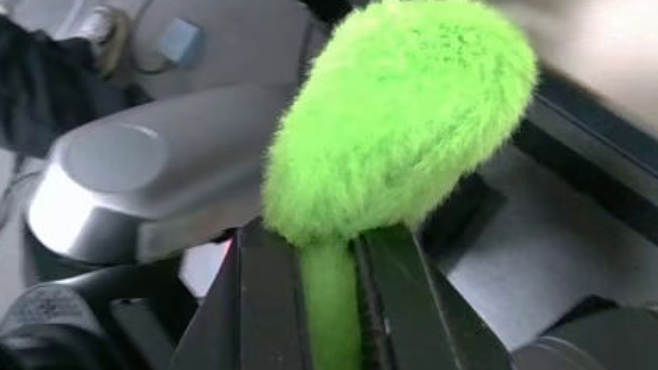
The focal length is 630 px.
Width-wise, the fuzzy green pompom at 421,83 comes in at 2.3 centimetres.
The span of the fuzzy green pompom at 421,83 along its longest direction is 3.5 centimetres.
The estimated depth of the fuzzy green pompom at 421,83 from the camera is 7.5 centimetres.
